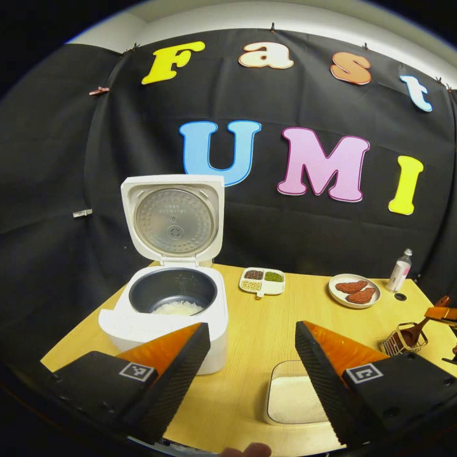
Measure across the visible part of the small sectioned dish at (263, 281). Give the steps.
Physical size ~ 15.7 cm
Edges: (240, 279), (284, 285)
Apparent size = sqrt((284 - 240)**2 + (285 - 279)**2) = 44 px
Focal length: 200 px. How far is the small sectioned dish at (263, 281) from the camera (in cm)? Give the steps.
Depth = focal length * physical size / apparent size = 200 * 15.7 / 44 = 71.4 cm
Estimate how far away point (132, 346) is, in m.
0.235
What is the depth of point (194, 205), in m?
0.432
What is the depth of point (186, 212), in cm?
44.2
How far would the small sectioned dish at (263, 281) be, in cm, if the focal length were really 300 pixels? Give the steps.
Depth = focal length * physical size / apparent size = 300 * 15.7 / 44 = 107.0 cm
